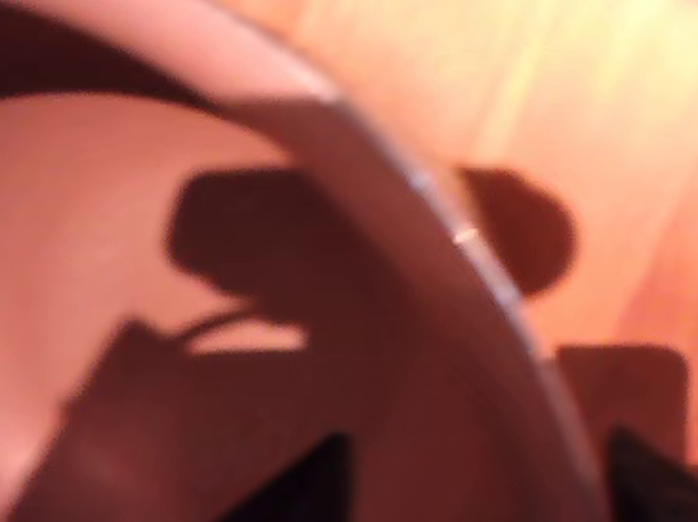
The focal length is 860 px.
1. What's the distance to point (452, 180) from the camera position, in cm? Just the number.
18
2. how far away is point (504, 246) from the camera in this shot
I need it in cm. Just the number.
18
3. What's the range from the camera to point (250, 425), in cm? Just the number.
20
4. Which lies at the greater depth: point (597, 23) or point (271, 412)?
point (271, 412)
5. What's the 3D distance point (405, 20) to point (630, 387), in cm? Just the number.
9
